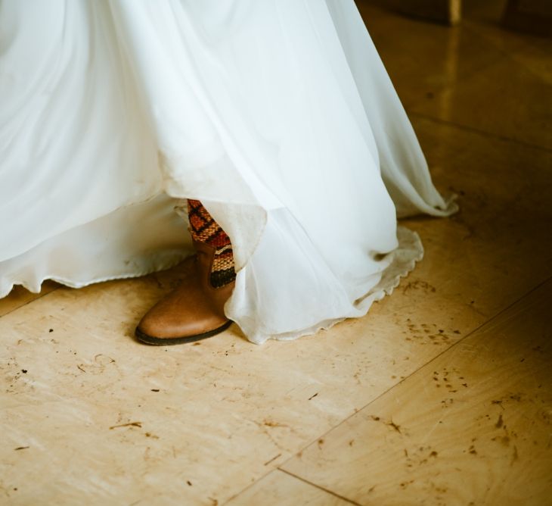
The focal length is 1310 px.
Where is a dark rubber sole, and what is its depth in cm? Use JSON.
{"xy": [178, 339], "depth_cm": 186.4}
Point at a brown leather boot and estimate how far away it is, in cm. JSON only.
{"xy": [189, 307], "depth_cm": 189.5}
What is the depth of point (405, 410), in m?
1.709
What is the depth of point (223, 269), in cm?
188.9
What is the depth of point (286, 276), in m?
1.836
